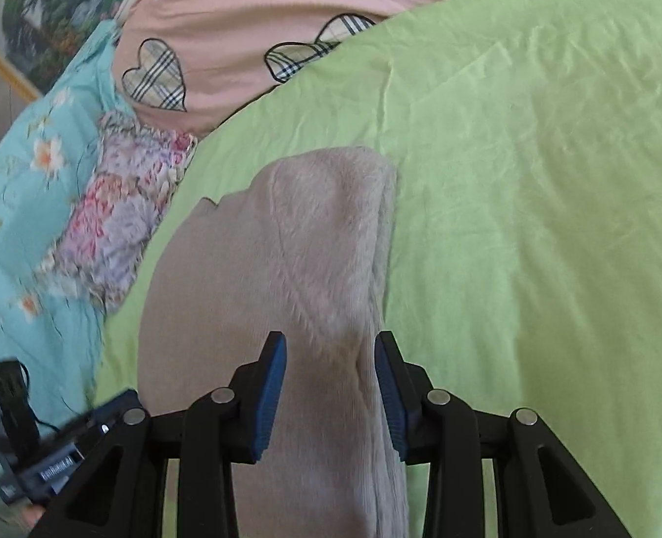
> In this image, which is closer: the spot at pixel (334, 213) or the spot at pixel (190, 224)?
The spot at pixel (334, 213)
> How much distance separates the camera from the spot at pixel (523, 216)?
Roughly 15.8 cm
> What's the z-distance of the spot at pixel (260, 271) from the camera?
Roughly 18.6 cm
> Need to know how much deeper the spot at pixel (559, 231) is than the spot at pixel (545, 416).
Roughly 3.6 cm
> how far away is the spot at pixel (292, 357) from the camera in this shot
Roughly 14.3 cm
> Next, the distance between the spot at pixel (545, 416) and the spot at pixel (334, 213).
Roughly 16.3 cm
